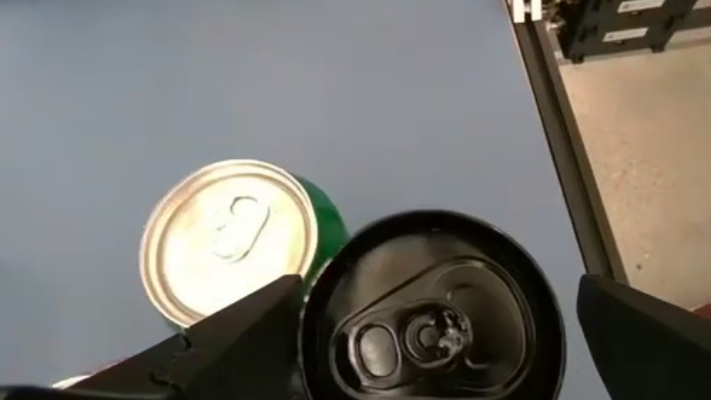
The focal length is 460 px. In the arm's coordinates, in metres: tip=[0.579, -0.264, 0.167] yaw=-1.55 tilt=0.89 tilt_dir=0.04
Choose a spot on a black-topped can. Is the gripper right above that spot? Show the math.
Black-topped can: at (431, 339)
Spot straight below the gripper: (441, 295)
Error right in the image ≈ -0.002 m
Error up in the image ≈ -0.012 m
Image right, in the arm's axes = (cos(yaw), sin(yaw)) = (cos(-1.55), sin(-1.55)) = (0.021, -1.000)
Image up, in the arm's axes = (-sin(yaw), cos(yaw)) = (1.000, 0.021)
Move = error right · image right + error up · image up = -0.002 · (0.021, -1.000) + (-0.012) · (1.000, 0.021) = (-0.012, 0.002) m
Goal = tip + move = (0.579, -0.264) + (-0.012, 0.002) = (0.567, -0.262) m
Length of the move = √((-0.012)² + 0.002²) = 0.012 m
Lined up (within 0.02 m)? 0.012 < 0.02, so yes
